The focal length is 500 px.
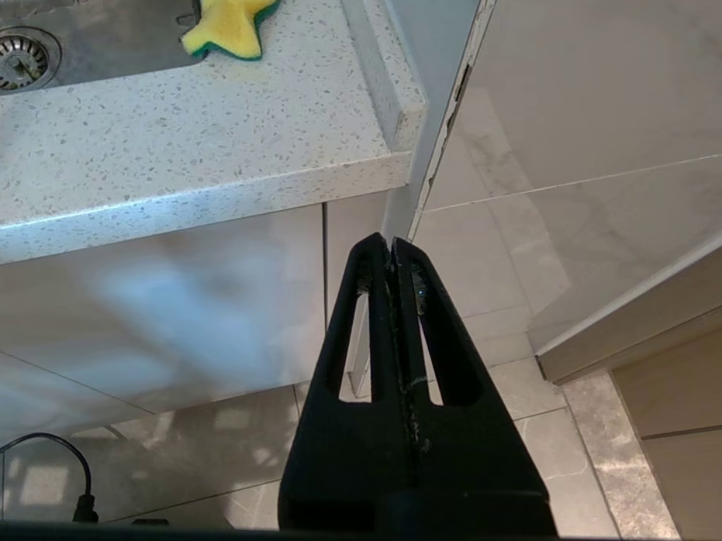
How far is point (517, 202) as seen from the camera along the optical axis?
35.6 centimetres

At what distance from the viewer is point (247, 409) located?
0.947 metres

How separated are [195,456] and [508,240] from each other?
757 mm

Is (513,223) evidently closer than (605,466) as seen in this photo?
Yes

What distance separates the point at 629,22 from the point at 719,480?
892 millimetres

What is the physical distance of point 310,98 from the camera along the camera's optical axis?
308 millimetres

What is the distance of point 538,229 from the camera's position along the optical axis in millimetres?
414

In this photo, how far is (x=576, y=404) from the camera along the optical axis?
3.212 ft

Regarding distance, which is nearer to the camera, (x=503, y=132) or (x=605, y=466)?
(x=503, y=132)

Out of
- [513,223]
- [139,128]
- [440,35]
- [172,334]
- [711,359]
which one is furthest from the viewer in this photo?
[711,359]

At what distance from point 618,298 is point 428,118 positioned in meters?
0.553

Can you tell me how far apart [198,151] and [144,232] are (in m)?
0.060

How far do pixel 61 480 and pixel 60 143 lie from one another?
2.757 ft

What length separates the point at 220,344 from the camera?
62.0 centimetres

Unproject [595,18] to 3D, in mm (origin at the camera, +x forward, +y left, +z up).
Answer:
(208, -96, 104)

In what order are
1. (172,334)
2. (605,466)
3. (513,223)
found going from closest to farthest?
(513,223)
(172,334)
(605,466)

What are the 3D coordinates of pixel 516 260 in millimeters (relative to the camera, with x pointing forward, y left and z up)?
(473, -145, 10)

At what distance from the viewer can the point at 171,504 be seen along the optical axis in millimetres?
892

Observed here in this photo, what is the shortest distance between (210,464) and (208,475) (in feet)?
0.064

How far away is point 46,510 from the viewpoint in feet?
2.845

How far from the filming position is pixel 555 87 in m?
0.245

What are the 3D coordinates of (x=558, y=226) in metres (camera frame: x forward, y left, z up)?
(0.415, -0.162, 0.036)

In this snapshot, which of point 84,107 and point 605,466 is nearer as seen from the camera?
point 84,107
